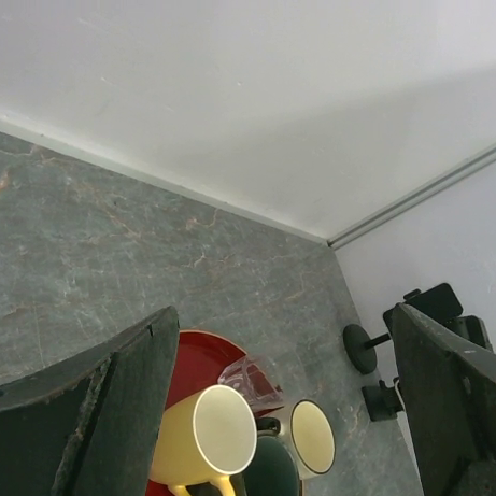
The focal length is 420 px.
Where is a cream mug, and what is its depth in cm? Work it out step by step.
Pixel: (300, 425)
Endpoints: (284, 406), (316, 475)
Apparent span = sqrt((316 - 284)^2 + (475 - 406)^2) = 76 px
Physical span: about 8.6 cm
Distance = focal length * physical span / apparent span = 420 * 8.6 / 76 = 47.5 cm
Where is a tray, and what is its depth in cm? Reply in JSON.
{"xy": [204, 354], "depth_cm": 55.6}
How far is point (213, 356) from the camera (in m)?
0.566
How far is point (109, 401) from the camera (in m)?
0.091
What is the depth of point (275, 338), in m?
0.708
